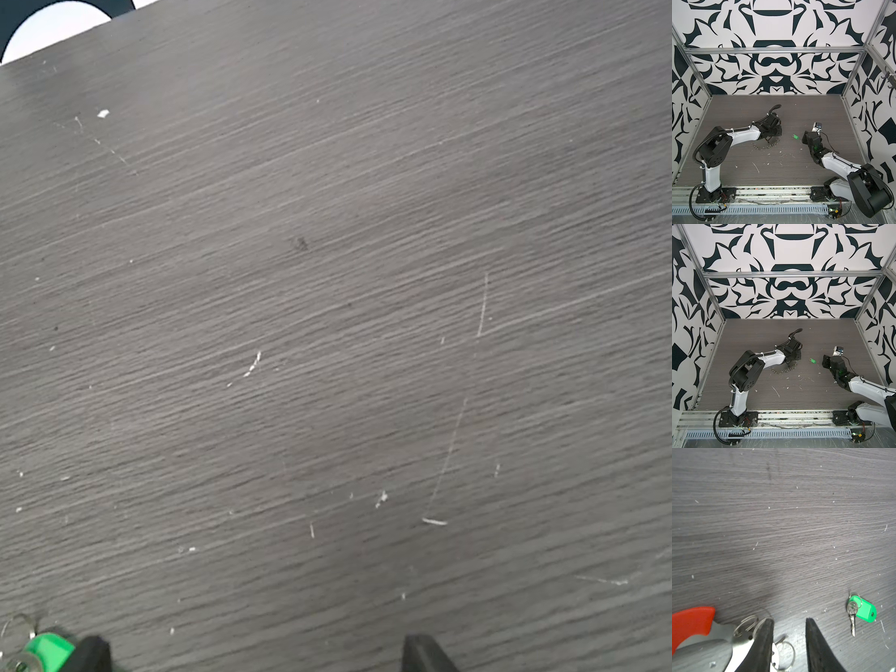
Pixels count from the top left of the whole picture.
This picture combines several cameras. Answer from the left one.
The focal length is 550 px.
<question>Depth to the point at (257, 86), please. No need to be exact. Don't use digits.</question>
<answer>thirty-two centimetres</answer>
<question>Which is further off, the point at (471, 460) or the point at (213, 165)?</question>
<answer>the point at (213, 165)</answer>
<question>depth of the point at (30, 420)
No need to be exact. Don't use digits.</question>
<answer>twenty-two centimetres</answer>
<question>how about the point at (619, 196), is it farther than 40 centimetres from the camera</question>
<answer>no</answer>
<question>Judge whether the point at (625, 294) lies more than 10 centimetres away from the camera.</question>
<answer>yes</answer>
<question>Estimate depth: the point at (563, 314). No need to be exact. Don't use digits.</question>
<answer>twenty-two centimetres</answer>
